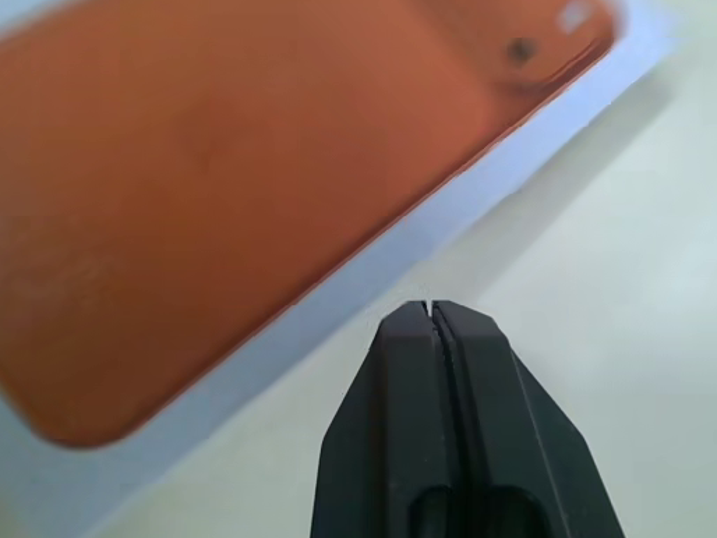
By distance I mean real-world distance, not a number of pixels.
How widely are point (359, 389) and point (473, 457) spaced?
19mm

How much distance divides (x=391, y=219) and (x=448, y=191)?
0.048ft

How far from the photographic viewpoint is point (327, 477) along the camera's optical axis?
0.206 ft

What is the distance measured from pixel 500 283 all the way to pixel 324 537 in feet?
0.317

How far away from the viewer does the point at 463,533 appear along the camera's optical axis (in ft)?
0.203

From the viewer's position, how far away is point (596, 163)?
0.497 feet

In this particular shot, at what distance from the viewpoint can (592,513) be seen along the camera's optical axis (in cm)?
5.7

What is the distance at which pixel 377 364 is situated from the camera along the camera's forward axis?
0.245ft

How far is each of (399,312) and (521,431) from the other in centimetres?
3.0

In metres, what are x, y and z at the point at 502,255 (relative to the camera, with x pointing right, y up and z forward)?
(0.038, 0.003, 0.143)

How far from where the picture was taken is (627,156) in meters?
0.153

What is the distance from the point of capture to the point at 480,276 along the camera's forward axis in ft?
0.460

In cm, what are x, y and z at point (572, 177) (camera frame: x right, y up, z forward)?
(5.9, 2.5, 15.0)

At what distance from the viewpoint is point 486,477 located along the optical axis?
58mm

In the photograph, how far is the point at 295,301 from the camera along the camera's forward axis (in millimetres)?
111

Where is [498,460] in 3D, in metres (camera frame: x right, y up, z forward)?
(0.015, -0.021, 0.059)
